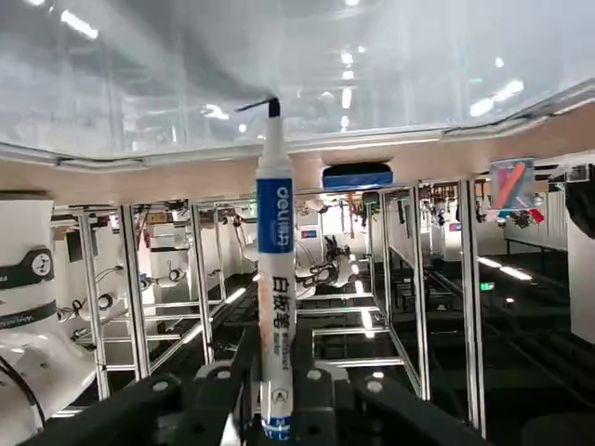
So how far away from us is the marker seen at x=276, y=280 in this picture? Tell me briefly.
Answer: The camera is 13.3 cm from the marker seen at x=276, y=280.
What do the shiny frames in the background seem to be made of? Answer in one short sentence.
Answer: They seem to be made of metal.
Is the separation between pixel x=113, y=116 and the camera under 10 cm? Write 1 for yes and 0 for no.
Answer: 0
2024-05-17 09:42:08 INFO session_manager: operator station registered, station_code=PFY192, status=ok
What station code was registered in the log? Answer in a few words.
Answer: Station code PFY192
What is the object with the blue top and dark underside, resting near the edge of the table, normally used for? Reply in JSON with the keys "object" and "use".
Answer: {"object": "whiteboard eraser", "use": "wiping marks off a whiteboard"}
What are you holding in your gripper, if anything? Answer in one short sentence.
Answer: I'm holding a white and blue whiteboard marker.
